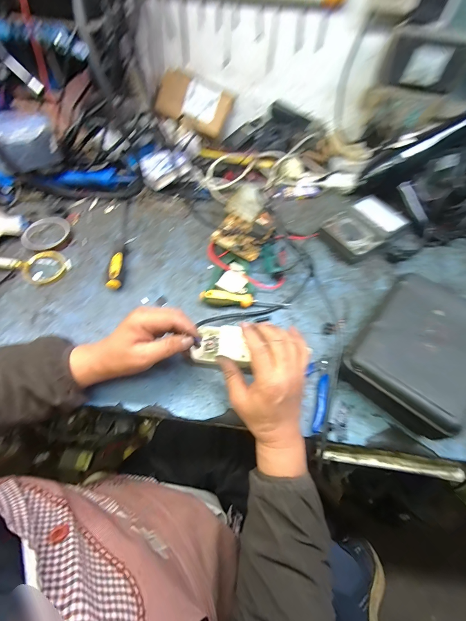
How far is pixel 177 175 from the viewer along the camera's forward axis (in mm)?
604

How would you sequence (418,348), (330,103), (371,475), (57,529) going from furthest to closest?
1. (371,475)
2. (330,103)
3. (418,348)
4. (57,529)

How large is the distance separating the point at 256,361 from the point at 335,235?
14.55 inches

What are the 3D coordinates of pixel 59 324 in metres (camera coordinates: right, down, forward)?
(-0.294, 0.024, 0.451)

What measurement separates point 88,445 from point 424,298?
4.053 ft

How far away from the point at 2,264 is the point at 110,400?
0.36 m

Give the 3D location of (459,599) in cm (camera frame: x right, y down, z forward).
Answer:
(80.9, 103.2, 95.0)

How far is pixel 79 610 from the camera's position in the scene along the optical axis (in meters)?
0.18

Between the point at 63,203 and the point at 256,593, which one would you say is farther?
the point at 63,203

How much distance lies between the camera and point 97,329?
17.81 inches

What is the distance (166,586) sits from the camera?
0.844 ft

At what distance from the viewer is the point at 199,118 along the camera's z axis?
691 mm

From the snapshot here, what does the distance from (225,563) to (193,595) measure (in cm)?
9.8

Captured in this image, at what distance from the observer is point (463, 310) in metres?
0.43

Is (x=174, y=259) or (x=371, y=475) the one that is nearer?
(x=174, y=259)

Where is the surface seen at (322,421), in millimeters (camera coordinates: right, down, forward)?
(131, 162, 389)

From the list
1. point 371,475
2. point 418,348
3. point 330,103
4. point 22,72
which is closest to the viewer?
point 418,348

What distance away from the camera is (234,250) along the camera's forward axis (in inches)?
20.27

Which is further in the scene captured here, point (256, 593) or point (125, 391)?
point (125, 391)

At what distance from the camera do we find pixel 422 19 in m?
0.56

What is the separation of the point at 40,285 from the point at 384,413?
2.070ft

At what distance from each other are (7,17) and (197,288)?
22.23 inches

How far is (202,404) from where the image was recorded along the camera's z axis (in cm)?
39.6
